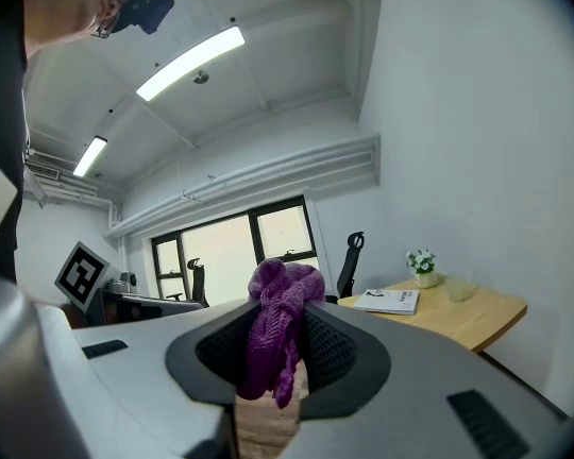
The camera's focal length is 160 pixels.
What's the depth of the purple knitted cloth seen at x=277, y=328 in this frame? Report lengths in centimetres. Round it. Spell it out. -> eight centimetres
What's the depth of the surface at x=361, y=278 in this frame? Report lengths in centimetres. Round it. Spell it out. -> one hundred ninety-eight centimetres
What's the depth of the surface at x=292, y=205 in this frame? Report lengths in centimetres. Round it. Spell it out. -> two hundred fifty centimetres
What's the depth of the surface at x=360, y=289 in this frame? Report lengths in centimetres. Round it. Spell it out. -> one hundred ninety-eight centimetres
